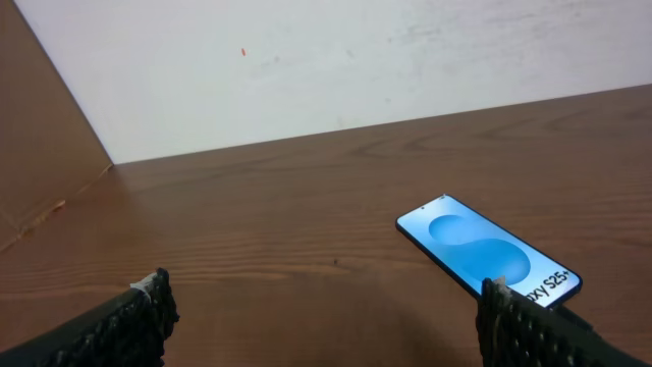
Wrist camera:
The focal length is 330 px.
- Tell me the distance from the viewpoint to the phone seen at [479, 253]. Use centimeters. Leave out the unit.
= 29.6
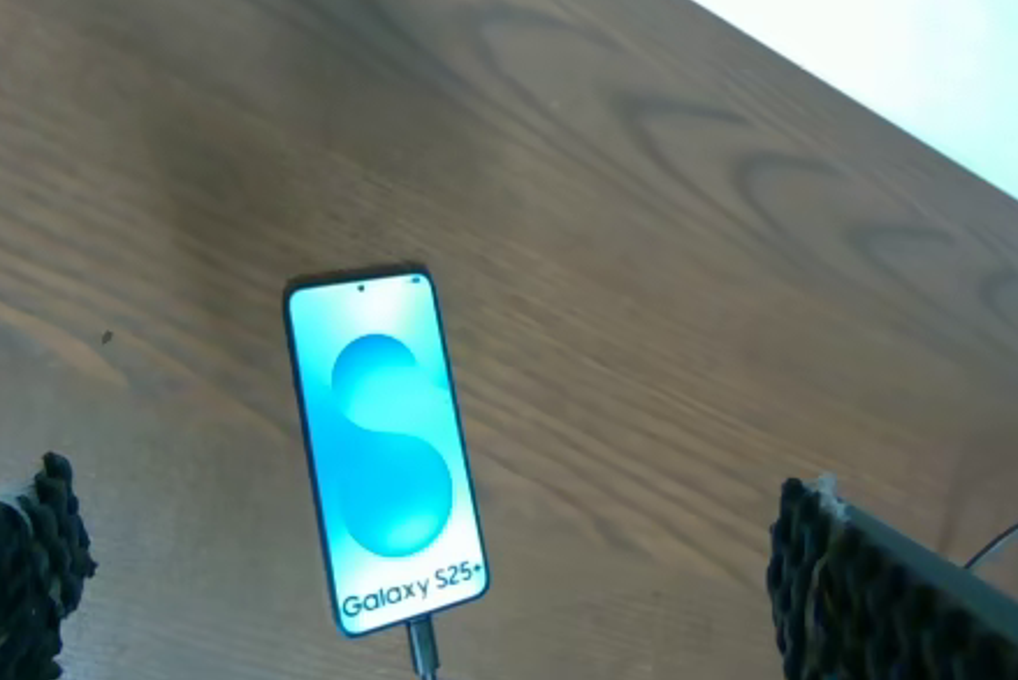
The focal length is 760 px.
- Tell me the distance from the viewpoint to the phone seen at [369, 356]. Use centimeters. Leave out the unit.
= 35.4
